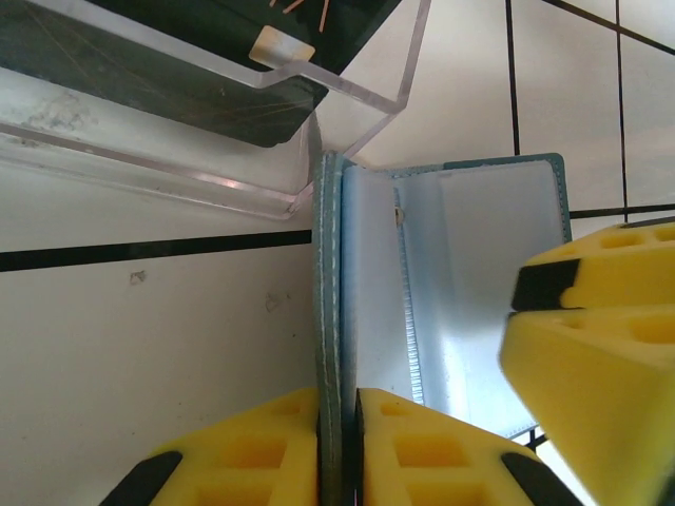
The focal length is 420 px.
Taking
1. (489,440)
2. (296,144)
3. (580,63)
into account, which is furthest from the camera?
(580,63)

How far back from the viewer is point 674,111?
0.267 metres

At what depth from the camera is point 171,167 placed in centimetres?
10.2

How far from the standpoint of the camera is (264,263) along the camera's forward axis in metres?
0.115

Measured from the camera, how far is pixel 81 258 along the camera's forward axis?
91mm

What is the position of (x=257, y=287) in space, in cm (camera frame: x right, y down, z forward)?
(-2.1, 0.9, 11.4)

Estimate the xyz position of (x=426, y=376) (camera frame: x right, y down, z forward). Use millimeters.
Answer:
(30, 40, 138)

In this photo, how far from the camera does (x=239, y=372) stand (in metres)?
0.111

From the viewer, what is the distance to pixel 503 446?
65mm

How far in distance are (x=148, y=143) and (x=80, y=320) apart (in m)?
0.043

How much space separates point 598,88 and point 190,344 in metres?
0.233

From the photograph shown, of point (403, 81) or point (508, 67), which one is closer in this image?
point (403, 81)

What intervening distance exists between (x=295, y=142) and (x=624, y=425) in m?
0.100

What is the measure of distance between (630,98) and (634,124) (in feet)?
0.049

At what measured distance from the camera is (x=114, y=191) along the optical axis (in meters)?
0.095

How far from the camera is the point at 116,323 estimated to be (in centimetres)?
9.5

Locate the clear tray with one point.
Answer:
(211, 137)

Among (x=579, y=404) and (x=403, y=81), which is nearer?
(x=579, y=404)
